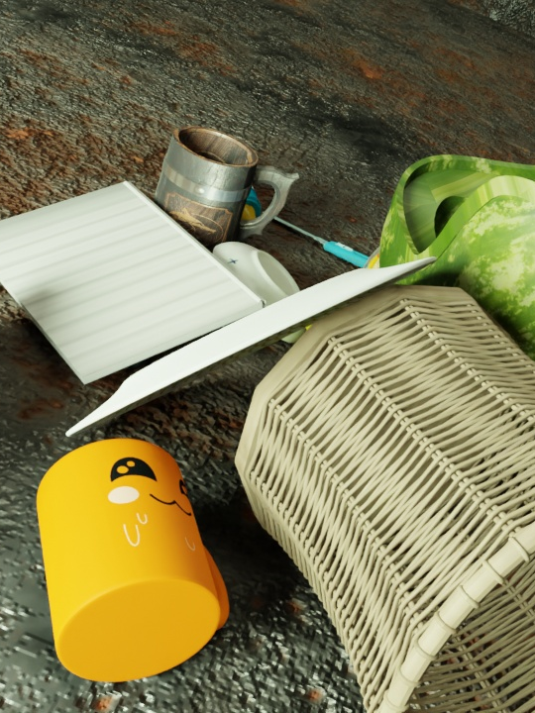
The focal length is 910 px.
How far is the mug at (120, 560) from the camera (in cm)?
47.7
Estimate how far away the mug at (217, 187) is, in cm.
79.7
